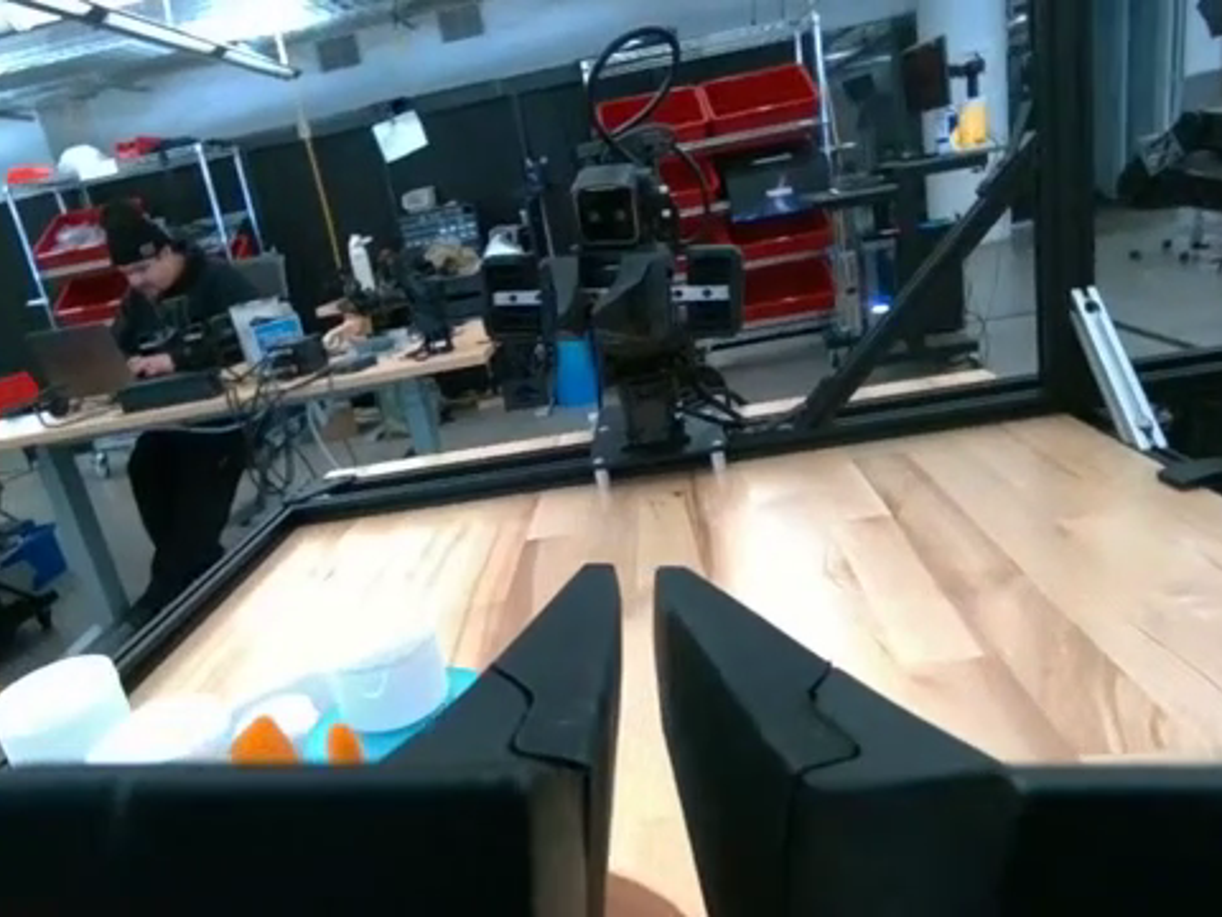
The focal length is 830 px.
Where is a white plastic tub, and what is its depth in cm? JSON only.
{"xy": [57, 711], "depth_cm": 19.3}
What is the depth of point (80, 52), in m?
4.48
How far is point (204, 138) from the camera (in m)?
4.63
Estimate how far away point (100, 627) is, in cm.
277.0
